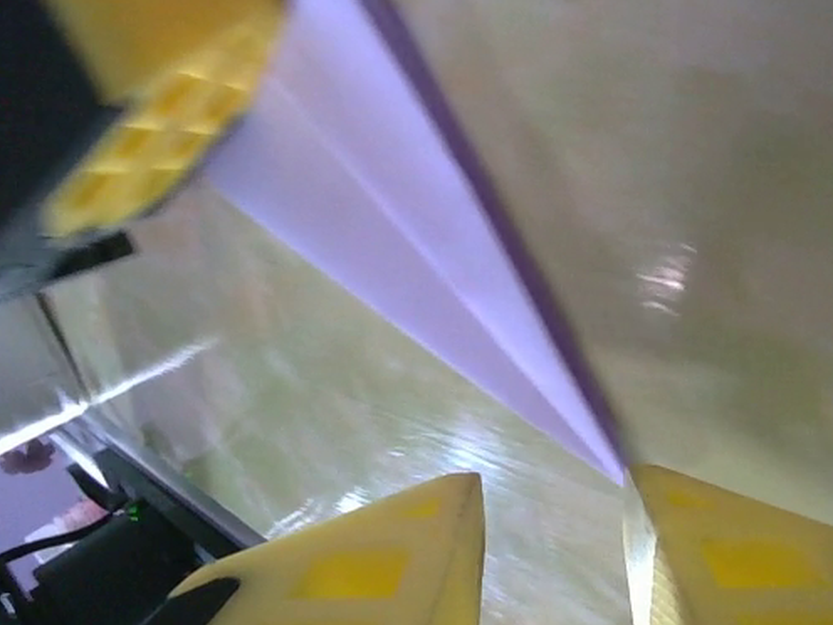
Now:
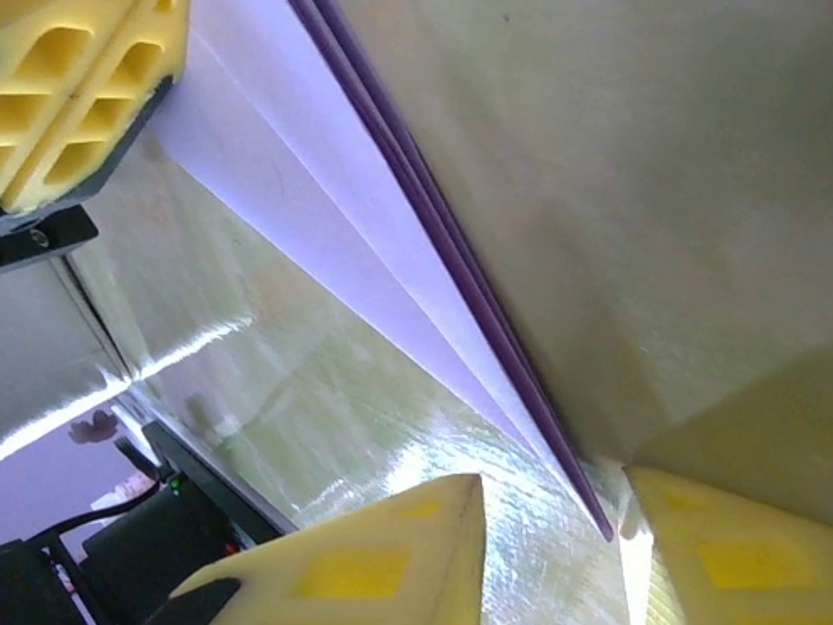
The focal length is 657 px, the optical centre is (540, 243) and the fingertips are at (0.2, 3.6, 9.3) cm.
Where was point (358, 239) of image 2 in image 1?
[417, 258]
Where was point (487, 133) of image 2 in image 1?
[554, 179]
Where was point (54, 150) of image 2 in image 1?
[144, 176]
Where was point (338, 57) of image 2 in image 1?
[435, 107]
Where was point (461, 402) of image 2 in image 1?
[493, 403]
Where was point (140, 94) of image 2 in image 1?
[213, 130]
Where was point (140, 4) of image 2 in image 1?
[235, 55]
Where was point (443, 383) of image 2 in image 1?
[479, 386]
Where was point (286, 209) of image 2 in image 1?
[338, 235]
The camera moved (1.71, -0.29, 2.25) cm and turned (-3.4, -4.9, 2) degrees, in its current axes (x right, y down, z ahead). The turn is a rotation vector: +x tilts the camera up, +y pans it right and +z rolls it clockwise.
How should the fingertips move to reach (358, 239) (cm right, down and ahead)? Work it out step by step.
In image 1: (417, 258)
Lens distortion: small
Corrected for the turn = (417, 258) rotated by (3.4, 4.9, -2) degrees = (474, 222)
Shift in x = 474 - 358 = 116 px
Pixels from centre = 474 - 540 = -66 px
Depth = (focal length * move right - pixels from centre * move ahead) / shift = (657 * 1.71 - (-66) * 2.25) / 116 = (1123.47 - (-148.5)) / 116 = 1271.97 / 116 = 11.0 cm
Right of the camera = (x - centre x) * depth / focal length = (358 - 540) * 11.0 / 657 = -3.0 cm
Down from the camera = (y - centre y) * depth / focal length = (239 - 243) * 11.0 / 657 = -0.1 cm
From the fingertips = (right, down, depth) - fingertips = (-3.0, -0.1, 11.0) - (0.2, 3.6, 9.3) = (-3.2, -3.7, 1.7) cm
Between the fingers? no
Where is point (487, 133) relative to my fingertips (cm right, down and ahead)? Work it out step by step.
In image 1: (554, 179)
Lens distortion: small
Corrected for the turn = (554, 179) rotated by (3.4, 4.9, -2) degrees = (608, 137)
Shift in x = 608 - 487 = 121 px
Pixels from centre = 608 - 540 = 68 px
Depth = (focal length * move right - pixels from centre * move ahead) / shift = (657 * 1.71 - 68 * 2.25) / 121 = (1123.47 - 153) / 121 = 970.47 / 121 = 8.0 cm
Right of the camera = (x - centre x) * depth / focal length = (487 - 540) * 8.0 / 657 = -0.6 cm
Down from the camera = (y - centre y) * depth / focal length = (133 - 243) * 8.0 / 657 = -1.3 cm
From the fingertips = (right, down, depth) - fingertips = (-0.6, -1.3, 8.0) - (0.2, 3.6, 9.3) = (-0.8, -4.9, -1.3) cm
Between the fingers? no
